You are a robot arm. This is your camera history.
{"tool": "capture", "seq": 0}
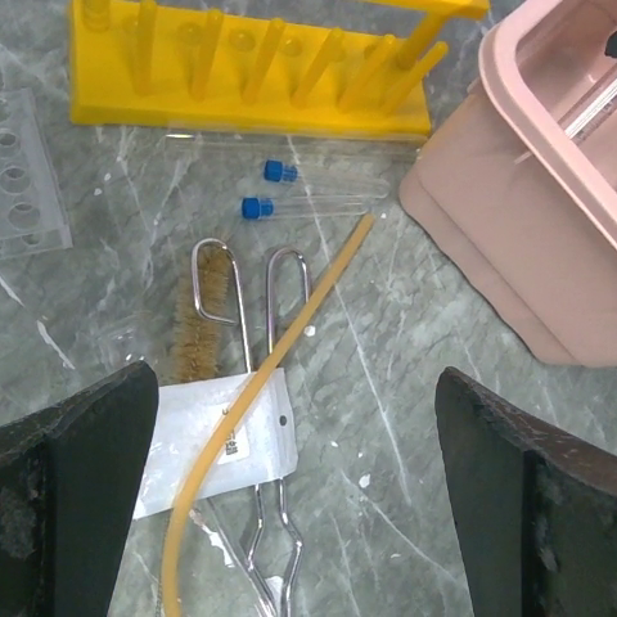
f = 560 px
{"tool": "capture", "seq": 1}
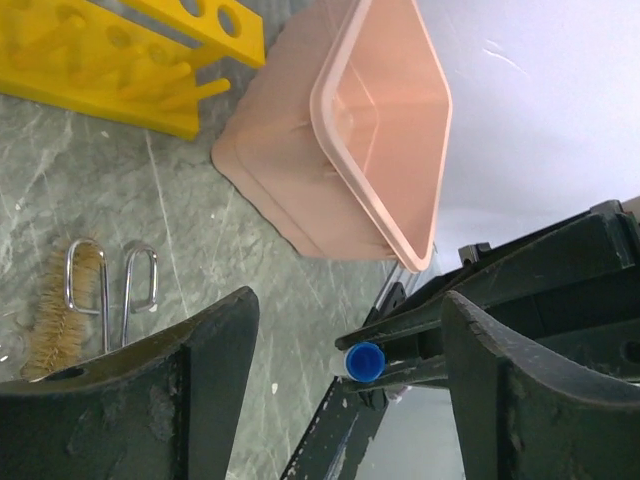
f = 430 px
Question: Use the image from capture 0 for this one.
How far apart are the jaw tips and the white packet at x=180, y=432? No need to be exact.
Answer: approx. 6 in

